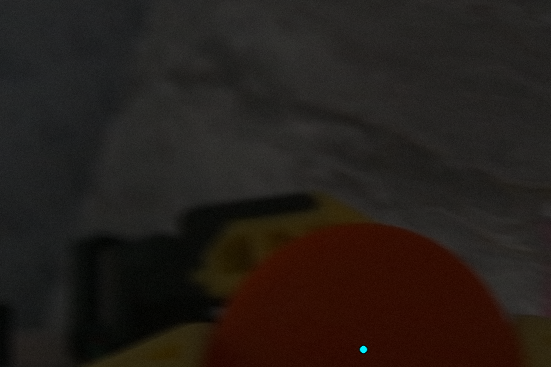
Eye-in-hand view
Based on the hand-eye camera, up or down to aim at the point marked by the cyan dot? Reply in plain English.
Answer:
Move the hand up.
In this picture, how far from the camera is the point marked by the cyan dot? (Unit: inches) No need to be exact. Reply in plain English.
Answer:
Close to 3 in.
